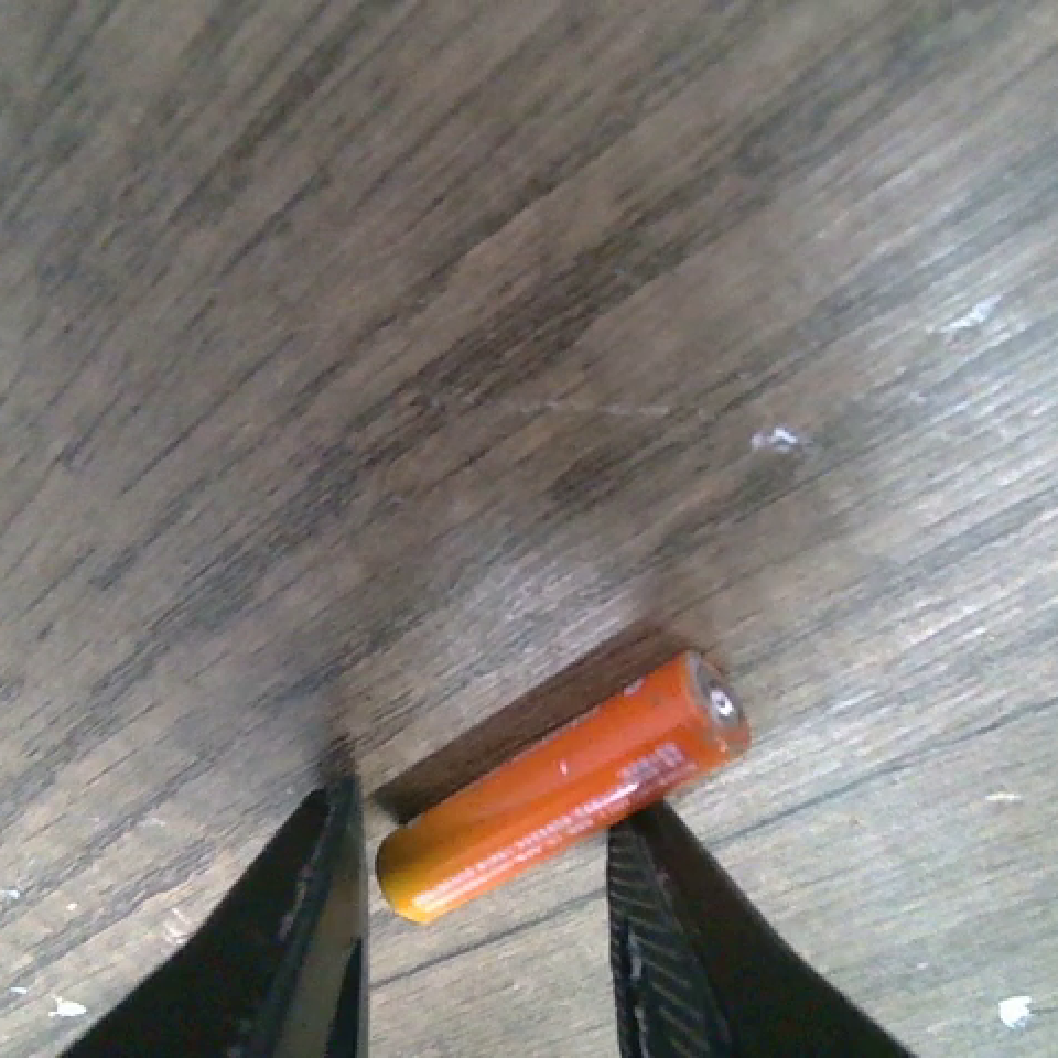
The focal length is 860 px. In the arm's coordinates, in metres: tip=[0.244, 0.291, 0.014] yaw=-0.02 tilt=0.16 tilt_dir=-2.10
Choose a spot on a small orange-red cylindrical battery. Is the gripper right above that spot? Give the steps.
Small orange-red cylindrical battery: at (558, 785)
Spot straight below the gripper: (523, 839)
Gap right in the image ≈ 0.004 m
Gap up in the image ≈ 0.014 m
Image right, in the arm's axes = (cos(yaw), sin(yaw)) = (cos(-0.02), sin(-0.02)) = (1.000, -0.020)
Image up, in the arm's axes = (-sin(yaw), cos(yaw)) = (0.020, 1.000)
Move = gap right × image right + gap up × image up = 0.004 × (1.000, -0.020) + 0.014 × (0.020, 1.000) = (0.004, 0.014) m
Goal = tip + move = (0.244, 0.291) + (0.004, 0.014) = (0.248, 0.305) m
Length of the move = √(0.004² + 0.014²) = 0.015 m
Lined up (within 0.02 m)? 0.015 < 0.02, so yes
